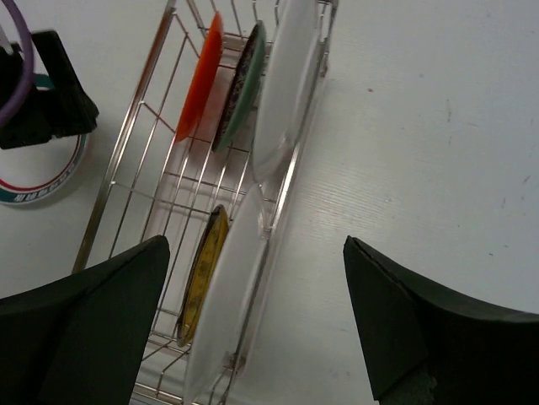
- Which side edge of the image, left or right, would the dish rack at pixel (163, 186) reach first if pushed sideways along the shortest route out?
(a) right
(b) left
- (b)
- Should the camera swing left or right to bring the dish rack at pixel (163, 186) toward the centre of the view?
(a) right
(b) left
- (b)
